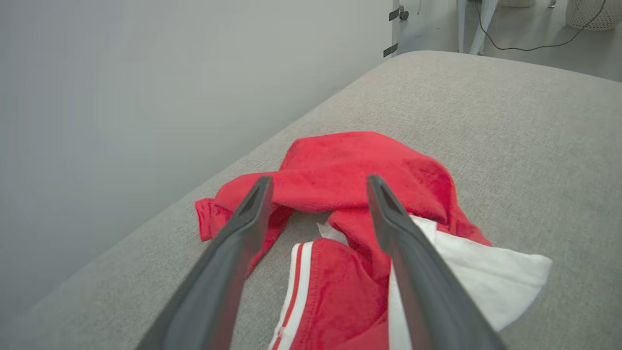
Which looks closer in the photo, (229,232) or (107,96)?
(229,232)

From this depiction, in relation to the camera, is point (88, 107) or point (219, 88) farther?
point (219, 88)

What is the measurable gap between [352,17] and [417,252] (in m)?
0.65

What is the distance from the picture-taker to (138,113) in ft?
1.35

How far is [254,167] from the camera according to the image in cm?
33.4

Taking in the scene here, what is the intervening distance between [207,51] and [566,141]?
1.798ft

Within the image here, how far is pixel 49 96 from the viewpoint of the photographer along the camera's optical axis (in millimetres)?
329

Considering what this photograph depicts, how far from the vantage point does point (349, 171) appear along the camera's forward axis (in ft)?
0.66

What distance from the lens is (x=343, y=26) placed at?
57.6 centimetres

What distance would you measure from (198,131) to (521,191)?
1.730 ft

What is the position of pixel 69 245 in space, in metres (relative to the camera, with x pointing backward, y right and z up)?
(-0.446, -0.478, -0.153)

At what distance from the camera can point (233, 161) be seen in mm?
575

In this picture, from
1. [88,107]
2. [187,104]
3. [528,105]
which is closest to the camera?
[528,105]

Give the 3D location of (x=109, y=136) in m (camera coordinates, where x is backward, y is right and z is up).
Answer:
(-0.403, -0.352, 0.056)

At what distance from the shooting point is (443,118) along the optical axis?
324mm

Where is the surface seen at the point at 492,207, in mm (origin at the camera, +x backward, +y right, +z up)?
(-218, 172, -37)

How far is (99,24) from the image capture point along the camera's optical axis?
0.32 m

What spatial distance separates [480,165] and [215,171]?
0.51m

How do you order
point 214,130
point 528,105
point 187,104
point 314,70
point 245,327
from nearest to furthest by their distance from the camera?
point 245,327
point 528,105
point 187,104
point 214,130
point 314,70

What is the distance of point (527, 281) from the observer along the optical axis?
153 mm

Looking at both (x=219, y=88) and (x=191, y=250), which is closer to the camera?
(x=191, y=250)

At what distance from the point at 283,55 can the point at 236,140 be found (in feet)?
0.72

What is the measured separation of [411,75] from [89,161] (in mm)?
605
